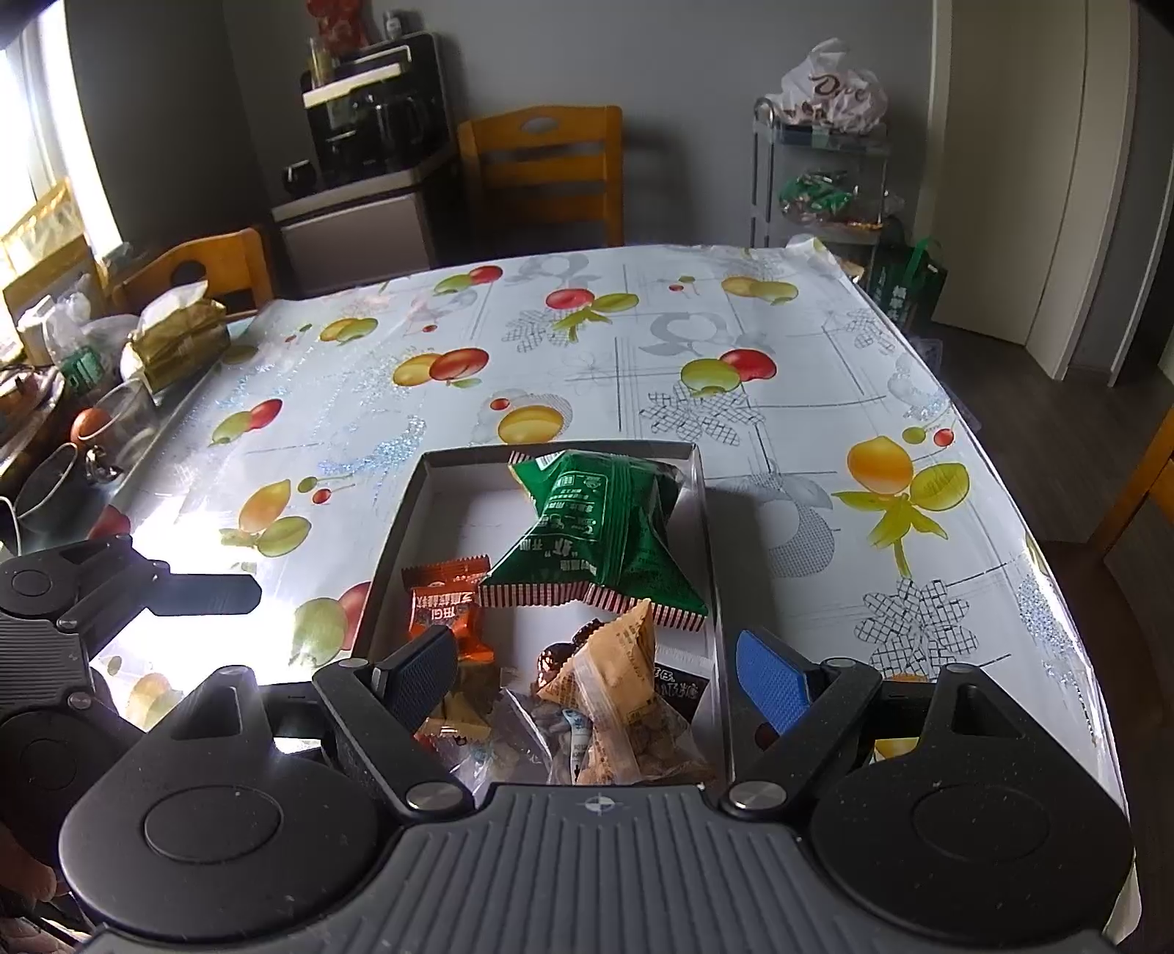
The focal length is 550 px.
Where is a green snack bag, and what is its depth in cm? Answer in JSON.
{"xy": [596, 548], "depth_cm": 26.7}
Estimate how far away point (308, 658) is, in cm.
30.8
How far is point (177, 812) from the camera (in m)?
0.040
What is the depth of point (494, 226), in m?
1.341
